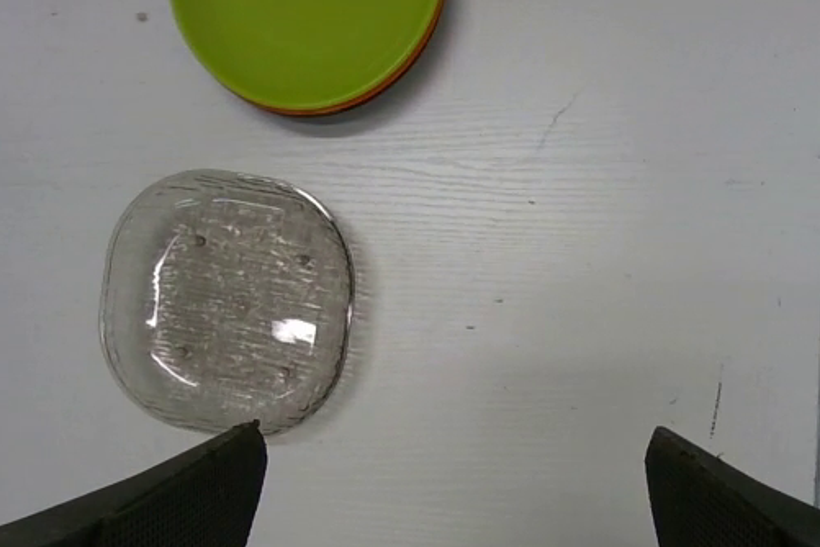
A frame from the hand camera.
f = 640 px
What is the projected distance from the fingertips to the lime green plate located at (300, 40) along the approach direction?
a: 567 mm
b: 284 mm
b
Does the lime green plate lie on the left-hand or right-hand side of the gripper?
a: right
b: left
b
